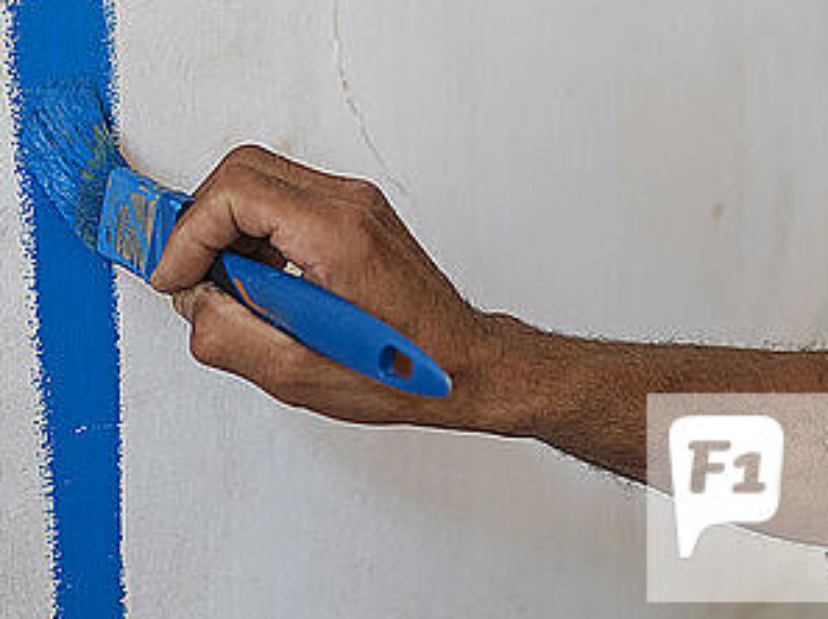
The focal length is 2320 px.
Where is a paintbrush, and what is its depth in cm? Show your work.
Position in the image: (151, 221)
Endpoints: (23, 132), (447, 394)
Apparent size = sqrt((447 - 23)^2 + (394 - 132)^2) = 498 px
Real size: about 21.0 cm
Depth = focal length * real size / apparent size = 2320 * 21.0 / 498 = 97.8 cm
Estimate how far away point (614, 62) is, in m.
1.313
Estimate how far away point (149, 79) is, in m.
1.059
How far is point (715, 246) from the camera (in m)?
1.439
